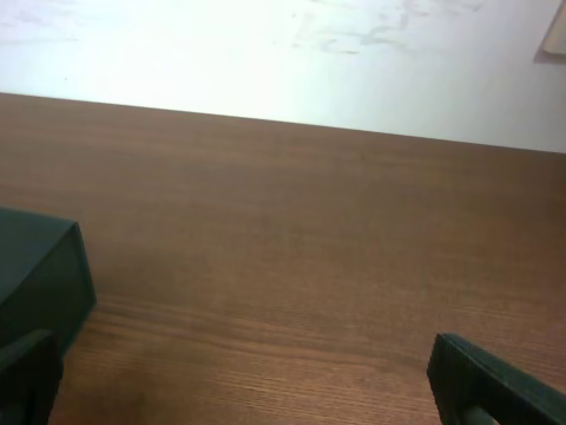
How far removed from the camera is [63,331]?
24.6 centimetres

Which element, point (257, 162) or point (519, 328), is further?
point (257, 162)

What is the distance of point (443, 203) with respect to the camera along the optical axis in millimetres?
474

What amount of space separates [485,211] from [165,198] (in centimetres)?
36.9

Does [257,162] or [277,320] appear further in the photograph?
[257,162]

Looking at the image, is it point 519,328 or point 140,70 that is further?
point 140,70

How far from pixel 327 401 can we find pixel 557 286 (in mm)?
263

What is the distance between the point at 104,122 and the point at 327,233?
37.8 cm

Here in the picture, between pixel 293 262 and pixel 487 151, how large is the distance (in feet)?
1.359

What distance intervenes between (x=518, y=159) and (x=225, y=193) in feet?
1.458

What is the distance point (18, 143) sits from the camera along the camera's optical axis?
467mm

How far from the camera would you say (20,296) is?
0.645 feet

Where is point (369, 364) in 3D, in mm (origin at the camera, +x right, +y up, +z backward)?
(62, -109, -283)

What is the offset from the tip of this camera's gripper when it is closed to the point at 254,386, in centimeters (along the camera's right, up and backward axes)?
(-1.0, -8.2, -16.2)

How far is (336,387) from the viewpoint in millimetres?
265

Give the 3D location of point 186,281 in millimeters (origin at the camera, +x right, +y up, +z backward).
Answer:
(-82, -59, -321)

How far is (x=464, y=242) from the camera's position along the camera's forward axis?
0.416 metres

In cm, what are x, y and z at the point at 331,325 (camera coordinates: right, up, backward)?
(3.8, -8.9, -30.6)

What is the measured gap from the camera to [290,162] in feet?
1.677

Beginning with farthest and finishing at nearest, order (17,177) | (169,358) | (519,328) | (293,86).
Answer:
(293,86) > (17,177) > (519,328) > (169,358)

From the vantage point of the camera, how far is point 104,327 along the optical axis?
273mm

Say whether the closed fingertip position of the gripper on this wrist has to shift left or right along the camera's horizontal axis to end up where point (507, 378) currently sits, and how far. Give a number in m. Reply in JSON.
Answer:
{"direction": "right", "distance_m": 0.051}

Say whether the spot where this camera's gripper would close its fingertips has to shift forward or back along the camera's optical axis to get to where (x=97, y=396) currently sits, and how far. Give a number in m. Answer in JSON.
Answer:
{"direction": "forward", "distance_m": 0.139}

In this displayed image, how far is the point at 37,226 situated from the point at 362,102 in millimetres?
489

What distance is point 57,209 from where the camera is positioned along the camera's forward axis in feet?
1.227

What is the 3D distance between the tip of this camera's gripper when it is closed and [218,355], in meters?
0.192

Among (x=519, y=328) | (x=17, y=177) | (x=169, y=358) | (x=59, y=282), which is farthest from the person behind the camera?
(x=17, y=177)
